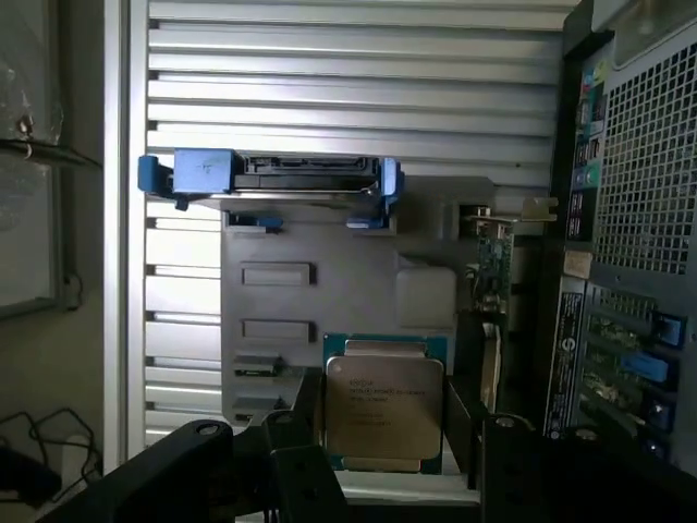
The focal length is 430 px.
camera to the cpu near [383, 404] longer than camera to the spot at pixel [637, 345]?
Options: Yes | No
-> No
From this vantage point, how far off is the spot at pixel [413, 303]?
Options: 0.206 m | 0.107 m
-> 0.206 m
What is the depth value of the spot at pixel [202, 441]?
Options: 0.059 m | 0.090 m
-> 0.090 m
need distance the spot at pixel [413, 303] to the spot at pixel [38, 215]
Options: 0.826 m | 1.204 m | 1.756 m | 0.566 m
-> 1.204 m
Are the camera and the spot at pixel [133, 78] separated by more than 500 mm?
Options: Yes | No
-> No
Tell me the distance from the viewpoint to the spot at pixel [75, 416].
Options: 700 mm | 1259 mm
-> 1259 mm
